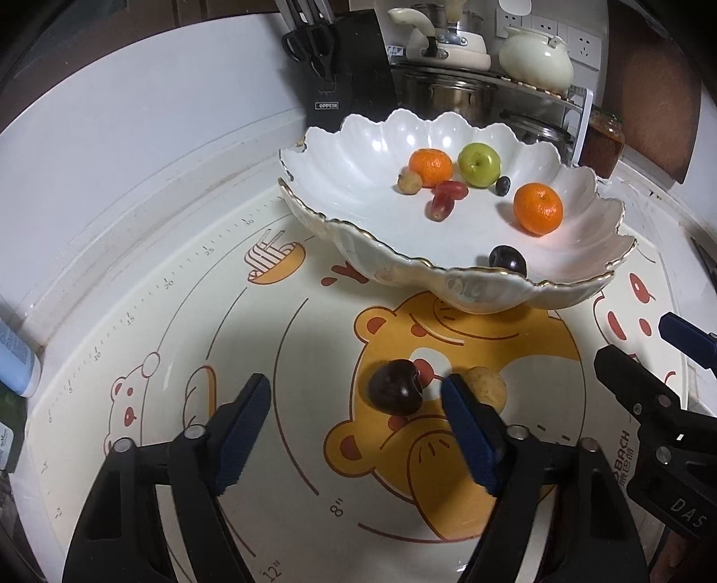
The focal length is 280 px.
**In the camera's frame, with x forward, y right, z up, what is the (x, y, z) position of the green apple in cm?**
[22.9, 12.4, 14.1]

